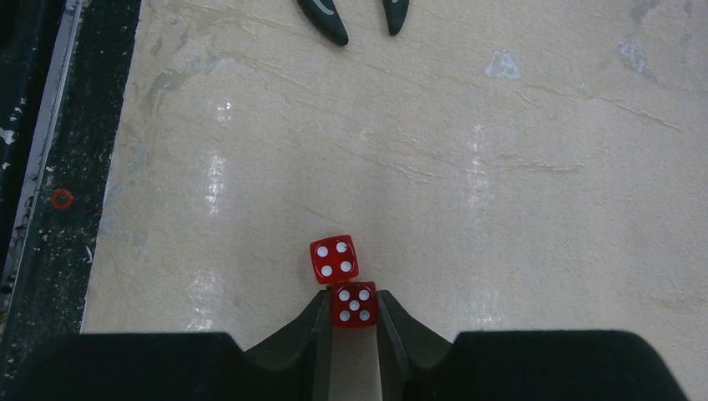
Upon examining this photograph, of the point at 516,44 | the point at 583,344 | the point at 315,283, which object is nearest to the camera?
the point at 583,344

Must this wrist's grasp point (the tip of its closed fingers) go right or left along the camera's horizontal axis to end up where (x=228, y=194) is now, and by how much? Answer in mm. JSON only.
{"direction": "left", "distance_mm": 57}

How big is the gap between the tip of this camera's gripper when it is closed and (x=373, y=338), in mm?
24

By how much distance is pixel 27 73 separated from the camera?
0.163 meters

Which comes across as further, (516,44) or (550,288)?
(516,44)

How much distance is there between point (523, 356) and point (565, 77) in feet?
0.625

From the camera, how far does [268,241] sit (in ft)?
0.521

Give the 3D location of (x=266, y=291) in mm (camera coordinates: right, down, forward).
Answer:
(-40, 37, 155)

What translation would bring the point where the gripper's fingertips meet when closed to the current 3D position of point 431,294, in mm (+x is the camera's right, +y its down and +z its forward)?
(33, 3, 13)

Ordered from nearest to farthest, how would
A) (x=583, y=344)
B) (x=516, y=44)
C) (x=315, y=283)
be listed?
(x=583, y=344) → (x=315, y=283) → (x=516, y=44)

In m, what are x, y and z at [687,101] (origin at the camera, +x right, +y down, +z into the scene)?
(0.167, -0.053, 0.183)

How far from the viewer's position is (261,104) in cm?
17.0

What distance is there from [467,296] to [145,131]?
6.41 inches

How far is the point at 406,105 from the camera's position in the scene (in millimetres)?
174

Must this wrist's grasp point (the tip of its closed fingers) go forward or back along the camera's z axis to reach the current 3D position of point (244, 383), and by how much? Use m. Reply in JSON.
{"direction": "back", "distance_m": 0.106}

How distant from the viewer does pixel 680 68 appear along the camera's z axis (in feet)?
0.611

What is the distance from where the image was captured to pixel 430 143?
0.171 m

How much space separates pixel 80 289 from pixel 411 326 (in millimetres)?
161

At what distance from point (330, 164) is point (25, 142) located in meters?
0.139

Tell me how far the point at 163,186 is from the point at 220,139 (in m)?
0.033

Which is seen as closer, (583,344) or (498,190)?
(583,344)

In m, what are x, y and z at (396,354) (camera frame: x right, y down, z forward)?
(0.008, 0.031, 0.075)

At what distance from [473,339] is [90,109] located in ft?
0.709

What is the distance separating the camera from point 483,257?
0.535ft

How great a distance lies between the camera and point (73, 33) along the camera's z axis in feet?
0.605

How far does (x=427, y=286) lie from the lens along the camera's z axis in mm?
160

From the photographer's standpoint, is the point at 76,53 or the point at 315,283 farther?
the point at 76,53
